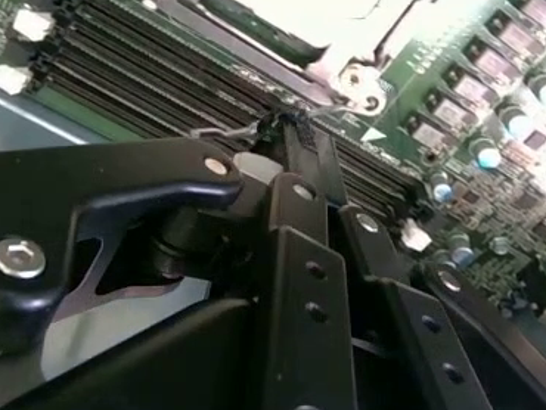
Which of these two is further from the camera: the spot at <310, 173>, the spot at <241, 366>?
The spot at <310, 173> is the more distant one.
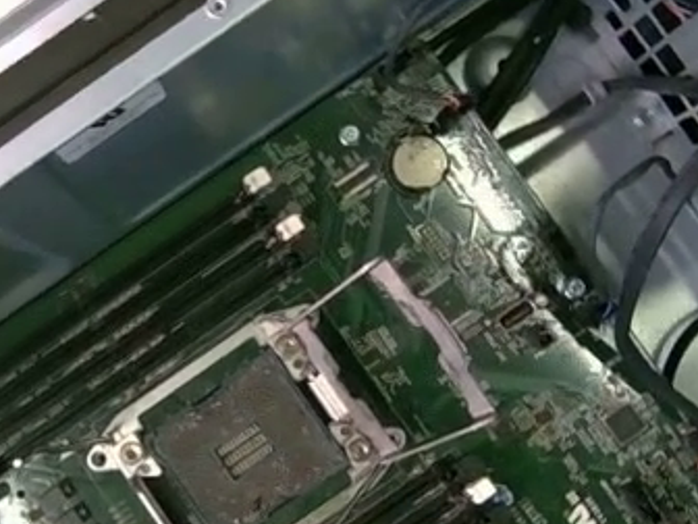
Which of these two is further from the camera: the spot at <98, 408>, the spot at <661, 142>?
The spot at <661, 142> is the more distant one.
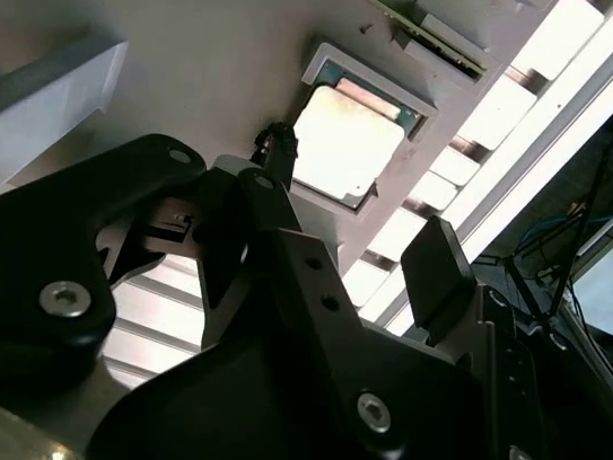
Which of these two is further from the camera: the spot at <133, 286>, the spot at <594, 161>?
The spot at <594, 161> is the more distant one.
